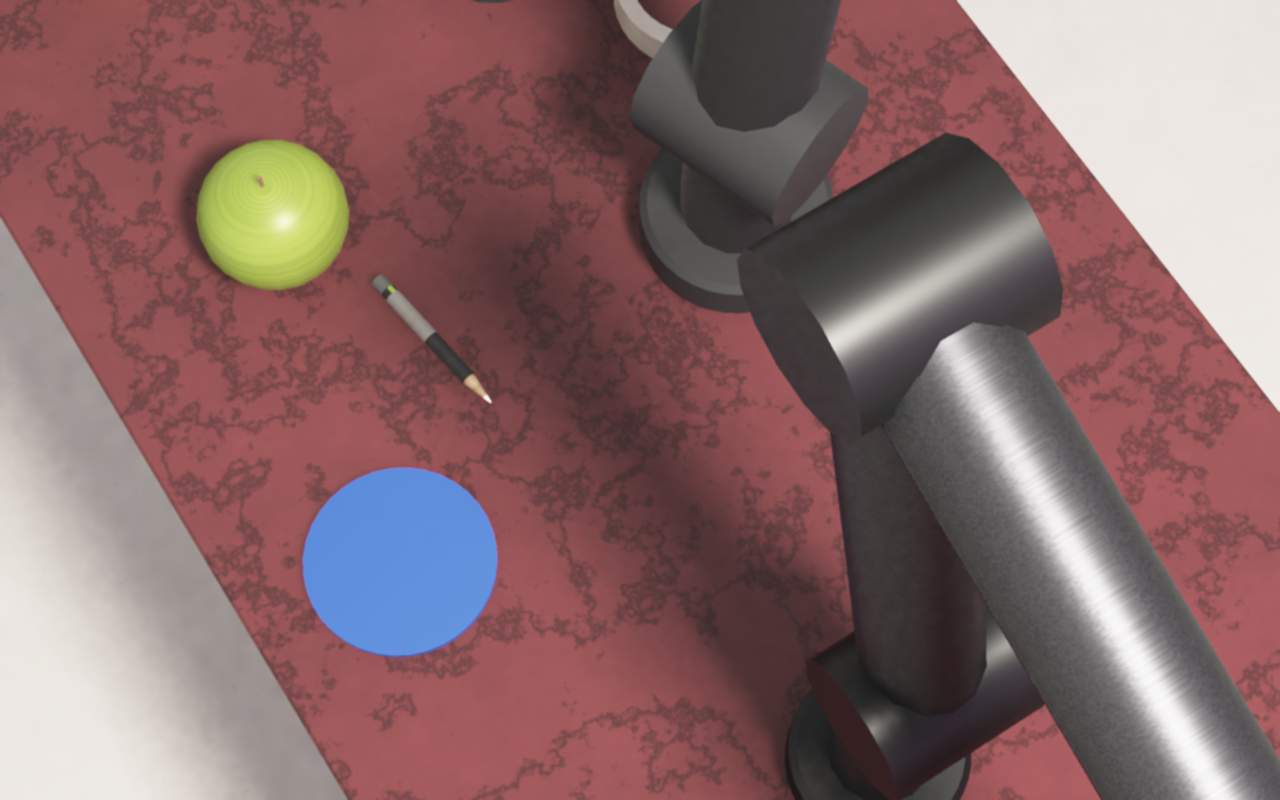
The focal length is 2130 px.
How far does pixel (683, 267) lie from the point of view of this shot?
45.6in
Work out how far pixel (126, 138) is from the camera's viewpoint.
48.1in
Camera distance of the pen at (428, 334)?
46.2in
If I'm looking through this camera, how far away is the coaster at (400, 562)?
44.7in
Say the depth of pixel (374, 639).
44.1in
